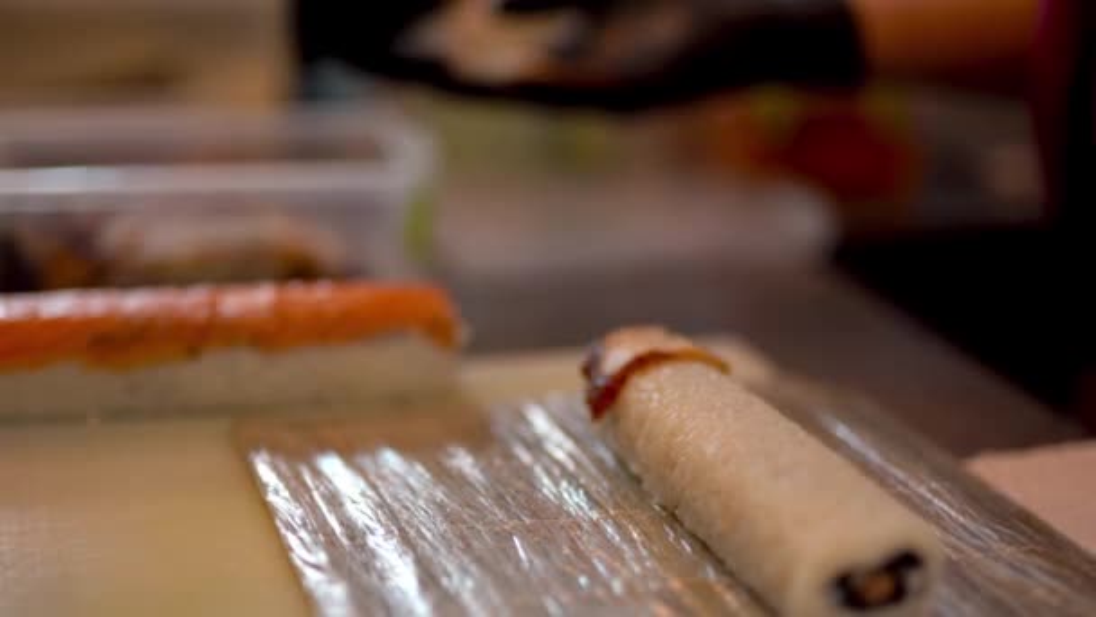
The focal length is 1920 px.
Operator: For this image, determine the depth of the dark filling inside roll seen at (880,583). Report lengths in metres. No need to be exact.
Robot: 0.46 metres from the camera.
